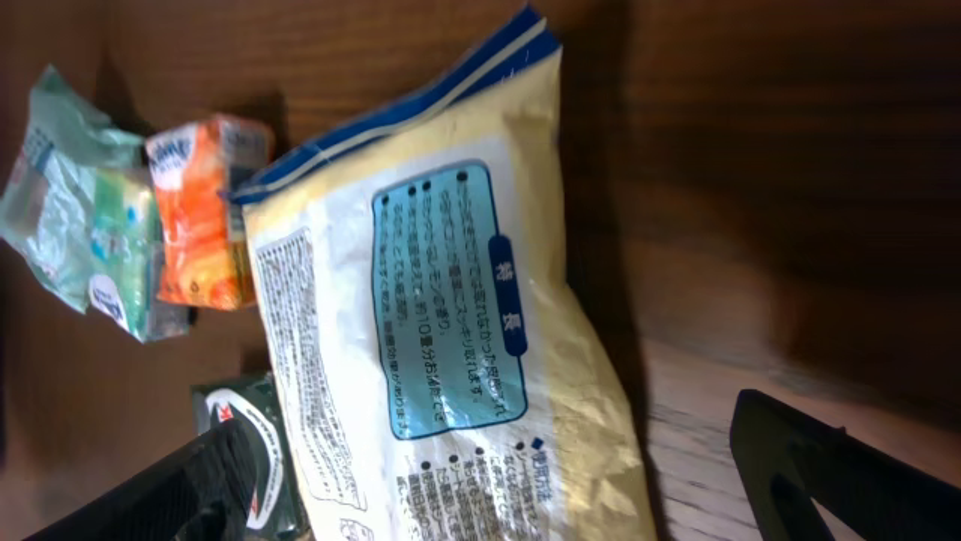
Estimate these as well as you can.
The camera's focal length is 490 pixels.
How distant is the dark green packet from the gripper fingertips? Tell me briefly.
It measures 5.1 in.
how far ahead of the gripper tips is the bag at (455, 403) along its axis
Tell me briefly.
0.7 in along the approach axis.
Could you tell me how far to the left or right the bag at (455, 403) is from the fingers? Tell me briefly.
Around 0.2 in left.
